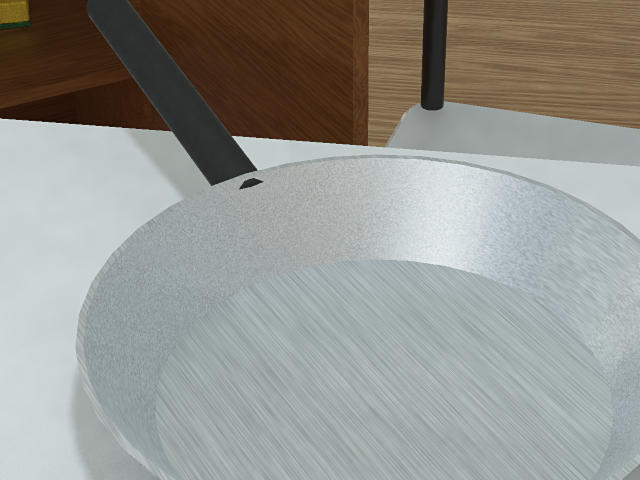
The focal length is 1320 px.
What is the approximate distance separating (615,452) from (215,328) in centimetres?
18.1

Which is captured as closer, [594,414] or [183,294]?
[594,414]

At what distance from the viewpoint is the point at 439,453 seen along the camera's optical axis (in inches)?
20.09

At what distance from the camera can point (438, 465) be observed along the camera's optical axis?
1.656 ft

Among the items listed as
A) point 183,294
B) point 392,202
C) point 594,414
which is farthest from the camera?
point 392,202

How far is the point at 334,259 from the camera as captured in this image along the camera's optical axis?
61.6cm

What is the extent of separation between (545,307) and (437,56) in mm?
993

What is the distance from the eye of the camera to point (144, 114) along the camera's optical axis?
57.61 inches

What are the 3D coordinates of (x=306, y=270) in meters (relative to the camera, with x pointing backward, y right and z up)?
(-0.611, -0.006, -0.014)

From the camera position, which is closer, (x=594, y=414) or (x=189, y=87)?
(x=594, y=414)

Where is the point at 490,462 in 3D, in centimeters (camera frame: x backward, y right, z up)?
(-50.6, 6.5, -8.5)

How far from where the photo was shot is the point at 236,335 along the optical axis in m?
0.572

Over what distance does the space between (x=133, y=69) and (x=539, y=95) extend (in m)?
1.985

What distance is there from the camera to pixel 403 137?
5.040 ft

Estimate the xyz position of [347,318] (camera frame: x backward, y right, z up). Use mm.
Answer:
(-581, 12, -35)

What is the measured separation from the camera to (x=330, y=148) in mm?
710

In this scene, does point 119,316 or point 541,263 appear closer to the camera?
point 119,316

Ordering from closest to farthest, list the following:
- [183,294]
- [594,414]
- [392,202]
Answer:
1. [594,414]
2. [183,294]
3. [392,202]

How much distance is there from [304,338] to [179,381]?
5.8 centimetres

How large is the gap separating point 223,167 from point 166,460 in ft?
0.518

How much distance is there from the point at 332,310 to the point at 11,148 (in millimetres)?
230

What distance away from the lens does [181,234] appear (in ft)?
1.908

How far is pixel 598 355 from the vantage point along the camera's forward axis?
555mm
